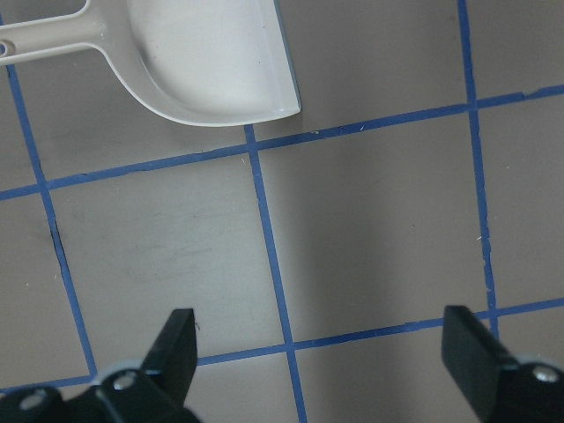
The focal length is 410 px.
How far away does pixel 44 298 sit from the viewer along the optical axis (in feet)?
1.57

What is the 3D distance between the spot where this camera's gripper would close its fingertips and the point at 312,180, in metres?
0.30

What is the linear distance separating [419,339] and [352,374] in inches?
3.49

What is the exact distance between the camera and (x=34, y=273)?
1.556ft

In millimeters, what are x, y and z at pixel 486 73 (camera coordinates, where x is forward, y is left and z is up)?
(432, -208, 144)

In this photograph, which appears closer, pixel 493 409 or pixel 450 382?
pixel 493 409

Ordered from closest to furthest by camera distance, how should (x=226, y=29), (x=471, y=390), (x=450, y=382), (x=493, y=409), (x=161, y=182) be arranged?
(x=493, y=409) → (x=471, y=390) → (x=226, y=29) → (x=161, y=182) → (x=450, y=382)

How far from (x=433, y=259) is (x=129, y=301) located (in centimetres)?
35.2

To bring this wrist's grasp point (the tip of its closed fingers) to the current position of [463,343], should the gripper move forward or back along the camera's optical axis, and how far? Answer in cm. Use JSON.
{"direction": "back", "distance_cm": 3.3}

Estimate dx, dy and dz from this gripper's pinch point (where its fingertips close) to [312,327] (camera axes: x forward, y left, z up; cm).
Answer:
(32.2, -1.6, -9.8)

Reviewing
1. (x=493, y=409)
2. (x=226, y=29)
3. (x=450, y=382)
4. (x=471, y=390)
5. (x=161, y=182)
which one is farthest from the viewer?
(x=450, y=382)

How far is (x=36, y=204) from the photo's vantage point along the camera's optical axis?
0.46 metres

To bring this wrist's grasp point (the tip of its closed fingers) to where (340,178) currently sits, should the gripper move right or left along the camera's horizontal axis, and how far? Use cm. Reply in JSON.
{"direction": "right", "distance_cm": 4.5}

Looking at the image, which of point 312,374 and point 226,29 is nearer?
point 226,29

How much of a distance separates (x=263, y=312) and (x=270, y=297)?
21 mm

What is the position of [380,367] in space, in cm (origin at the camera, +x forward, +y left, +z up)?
(48.9, -10.8, -18.6)

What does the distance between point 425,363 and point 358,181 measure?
0.764ft

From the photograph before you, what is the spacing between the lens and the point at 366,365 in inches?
19.23

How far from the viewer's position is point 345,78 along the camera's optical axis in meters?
0.43

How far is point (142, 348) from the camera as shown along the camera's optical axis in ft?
1.60

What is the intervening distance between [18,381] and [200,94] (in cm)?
41.0

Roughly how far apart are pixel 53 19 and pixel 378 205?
1.174 ft

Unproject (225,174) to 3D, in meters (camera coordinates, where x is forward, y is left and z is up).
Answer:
(0.453, 0.070, 0.039)

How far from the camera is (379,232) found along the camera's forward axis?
462 millimetres

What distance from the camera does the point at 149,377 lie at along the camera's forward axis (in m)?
0.10

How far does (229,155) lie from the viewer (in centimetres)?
45.0

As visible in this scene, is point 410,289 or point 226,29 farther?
point 410,289
